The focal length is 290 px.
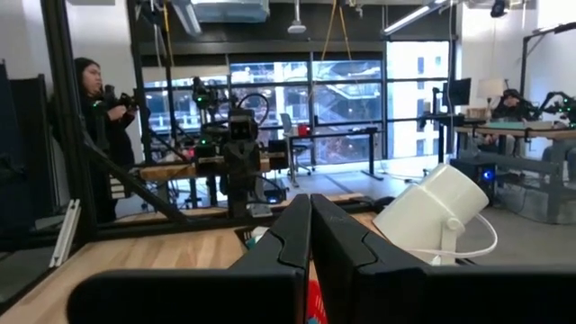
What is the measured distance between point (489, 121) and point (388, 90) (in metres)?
1.763

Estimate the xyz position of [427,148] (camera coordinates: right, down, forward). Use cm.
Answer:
(238.2, -18.6, 489.5)

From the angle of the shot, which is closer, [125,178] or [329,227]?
[329,227]

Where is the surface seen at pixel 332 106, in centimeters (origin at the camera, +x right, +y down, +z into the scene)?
(73.3, -83.2, 464.3)

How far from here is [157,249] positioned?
0.635 m

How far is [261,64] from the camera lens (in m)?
4.401

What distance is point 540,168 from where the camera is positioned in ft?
8.664

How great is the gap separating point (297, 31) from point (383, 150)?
2.313 m

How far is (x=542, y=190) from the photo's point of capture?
8.925 feet

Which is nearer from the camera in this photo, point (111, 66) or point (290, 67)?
point (111, 66)

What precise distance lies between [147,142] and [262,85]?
276.8 cm

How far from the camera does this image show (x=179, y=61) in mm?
4085

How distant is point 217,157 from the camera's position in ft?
1.951

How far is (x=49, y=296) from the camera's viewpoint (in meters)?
0.477

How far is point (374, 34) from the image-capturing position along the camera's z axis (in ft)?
15.001

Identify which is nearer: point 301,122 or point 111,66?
point 111,66

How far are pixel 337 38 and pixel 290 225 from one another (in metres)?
4.860
